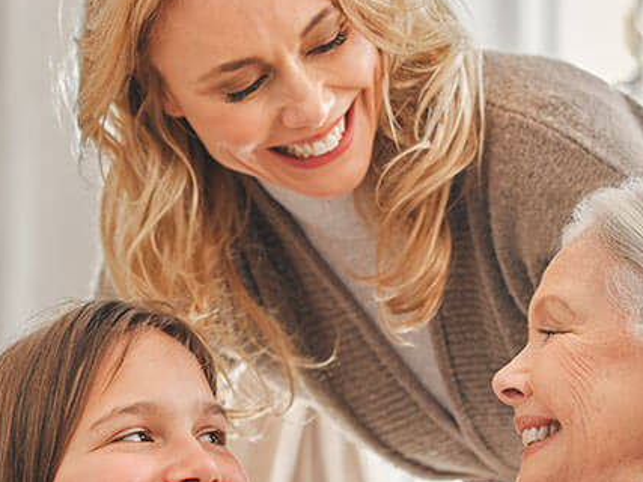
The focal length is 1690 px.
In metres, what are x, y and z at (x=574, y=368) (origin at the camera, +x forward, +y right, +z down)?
(1.47, 0.22, 0.11)

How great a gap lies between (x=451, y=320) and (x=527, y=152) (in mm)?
239

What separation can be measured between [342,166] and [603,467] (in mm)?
511

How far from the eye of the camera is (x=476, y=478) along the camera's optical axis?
2.21m

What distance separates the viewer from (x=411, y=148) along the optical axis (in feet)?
5.96

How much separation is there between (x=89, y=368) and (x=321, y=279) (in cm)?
50

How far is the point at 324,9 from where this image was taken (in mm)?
1779

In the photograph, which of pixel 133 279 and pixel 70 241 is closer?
pixel 133 279

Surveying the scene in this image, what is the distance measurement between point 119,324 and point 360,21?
413 millimetres

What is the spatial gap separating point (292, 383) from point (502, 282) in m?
0.34

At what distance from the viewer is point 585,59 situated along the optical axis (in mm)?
3949

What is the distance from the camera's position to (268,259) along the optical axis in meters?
2.12

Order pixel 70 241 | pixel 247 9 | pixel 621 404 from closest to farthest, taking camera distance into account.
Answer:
pixel 621 404, pixel 247 9, pixel 70 241

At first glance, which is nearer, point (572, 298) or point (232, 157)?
point (572, 298)

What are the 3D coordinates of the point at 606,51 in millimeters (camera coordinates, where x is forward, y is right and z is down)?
(3890, 652, -432)

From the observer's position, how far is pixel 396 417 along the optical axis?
2152 millimetres

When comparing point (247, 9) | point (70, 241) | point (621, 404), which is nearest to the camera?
point (621, 404)

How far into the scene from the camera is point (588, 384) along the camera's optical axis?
1458 mm

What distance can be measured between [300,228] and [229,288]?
12cm

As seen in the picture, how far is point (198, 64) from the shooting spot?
71.0 inches

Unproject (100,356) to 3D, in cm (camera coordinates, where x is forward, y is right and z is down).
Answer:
(164, -21, 11)

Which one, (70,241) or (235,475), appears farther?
(70,241)

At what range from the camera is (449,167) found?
1826mm
